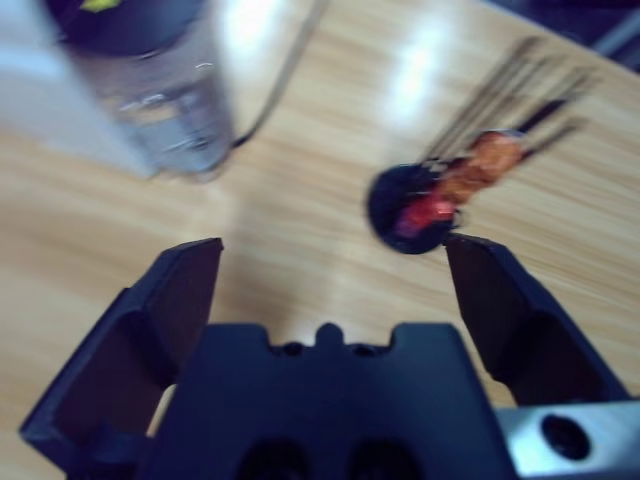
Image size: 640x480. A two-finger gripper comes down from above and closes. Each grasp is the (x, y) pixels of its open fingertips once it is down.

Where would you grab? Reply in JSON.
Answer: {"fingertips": [[467, 130], [495, 208]]}

